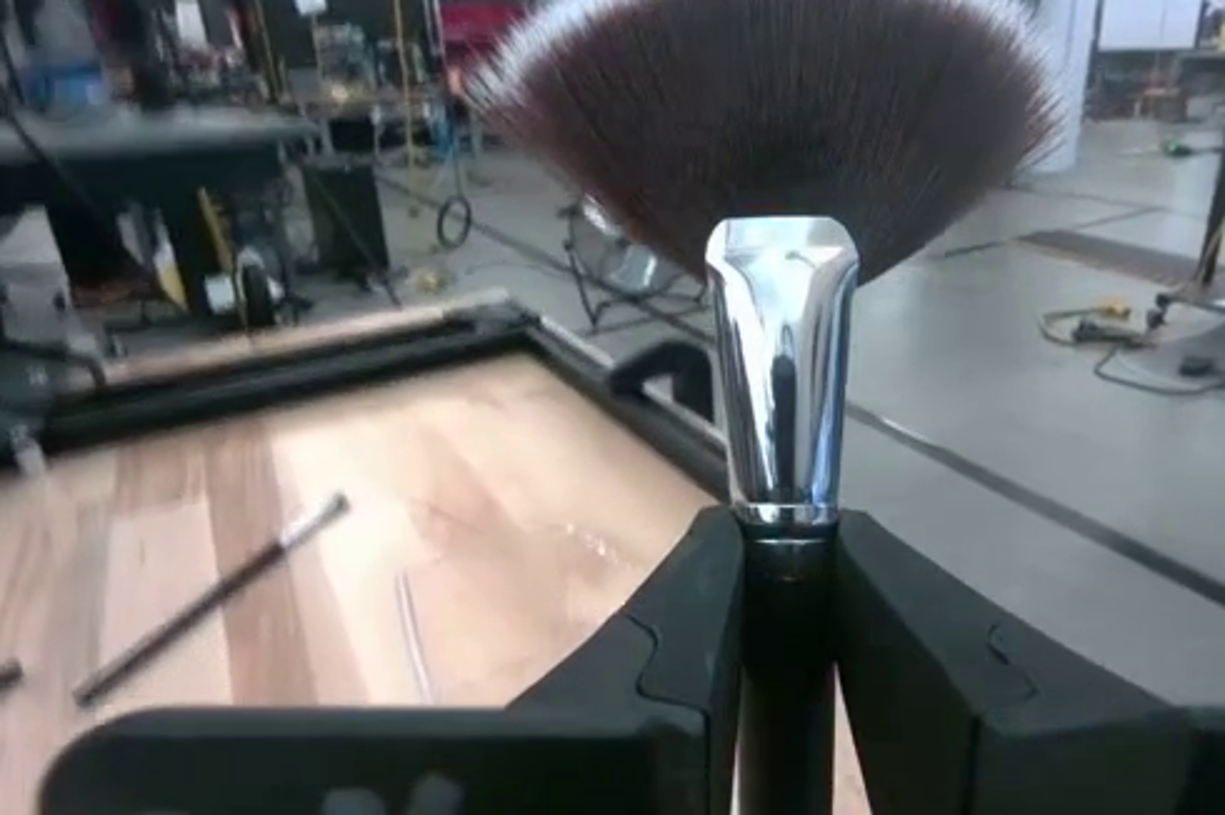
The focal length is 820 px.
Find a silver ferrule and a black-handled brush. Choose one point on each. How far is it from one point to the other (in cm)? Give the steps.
Silver ferrule: at (781, 258), depth: about 9.5 cm
Black-handled brush: at (786, 98), depth: about 9.4 cm
Offset across the image: about 1.8 cm
Depth offset = 9.5 - 9.4 = 0.1 cm
Total distance = sqrt(offset across the image^2 + depth offset^2) = sqrt(1.8^2 + 0.1^2) = 1.8 cm
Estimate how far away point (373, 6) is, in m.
4.07
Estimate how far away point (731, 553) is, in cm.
9.0
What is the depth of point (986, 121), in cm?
9.4
